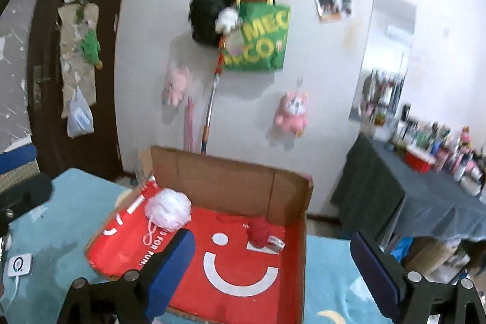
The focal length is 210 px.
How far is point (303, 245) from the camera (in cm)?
33.5
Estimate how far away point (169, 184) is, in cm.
44.5
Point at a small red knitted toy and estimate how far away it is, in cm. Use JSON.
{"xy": [259, 230], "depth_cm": 39.8}
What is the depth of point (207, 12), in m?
0.767
